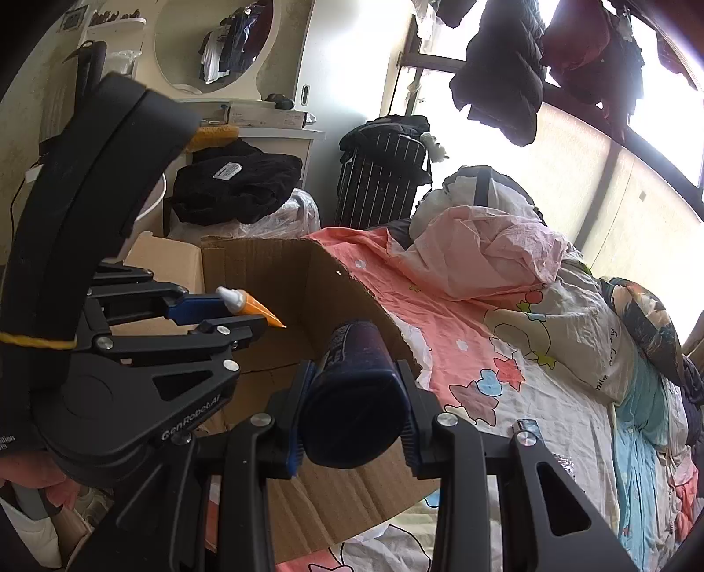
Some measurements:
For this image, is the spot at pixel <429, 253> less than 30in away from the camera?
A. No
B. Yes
B.

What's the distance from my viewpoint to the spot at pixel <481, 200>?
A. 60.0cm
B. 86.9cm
A.

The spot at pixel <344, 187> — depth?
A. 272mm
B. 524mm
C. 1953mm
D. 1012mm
D.

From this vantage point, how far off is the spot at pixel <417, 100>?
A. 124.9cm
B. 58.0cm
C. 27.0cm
A.

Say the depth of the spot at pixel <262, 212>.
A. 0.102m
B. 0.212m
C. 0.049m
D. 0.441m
D.

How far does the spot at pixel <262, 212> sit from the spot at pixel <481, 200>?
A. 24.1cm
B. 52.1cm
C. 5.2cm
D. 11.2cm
B.

